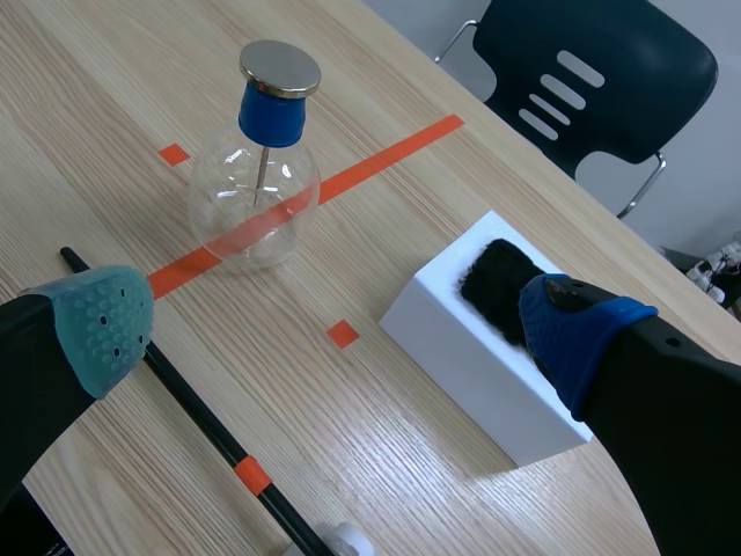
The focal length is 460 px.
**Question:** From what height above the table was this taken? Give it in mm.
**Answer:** 314

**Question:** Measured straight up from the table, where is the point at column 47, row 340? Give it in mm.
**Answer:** 226

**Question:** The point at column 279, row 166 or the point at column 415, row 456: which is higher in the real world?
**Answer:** point at column 279, row 166

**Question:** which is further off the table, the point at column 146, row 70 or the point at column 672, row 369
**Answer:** point at column 672, row 369

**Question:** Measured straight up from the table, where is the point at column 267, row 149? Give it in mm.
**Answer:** 106

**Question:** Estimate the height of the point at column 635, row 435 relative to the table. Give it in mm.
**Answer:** 250

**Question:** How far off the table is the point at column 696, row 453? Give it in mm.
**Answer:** 261

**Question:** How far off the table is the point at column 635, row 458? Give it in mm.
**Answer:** 248

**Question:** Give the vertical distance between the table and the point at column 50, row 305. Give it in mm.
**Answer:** 229

